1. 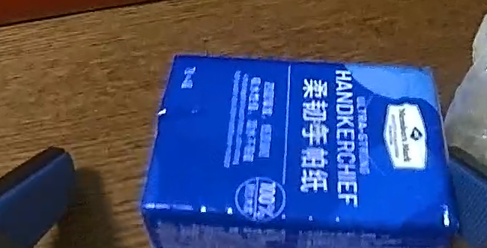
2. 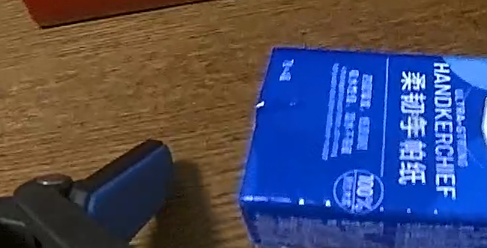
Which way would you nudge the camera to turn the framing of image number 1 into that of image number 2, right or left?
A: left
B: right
A
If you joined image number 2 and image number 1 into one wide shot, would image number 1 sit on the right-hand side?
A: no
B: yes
B
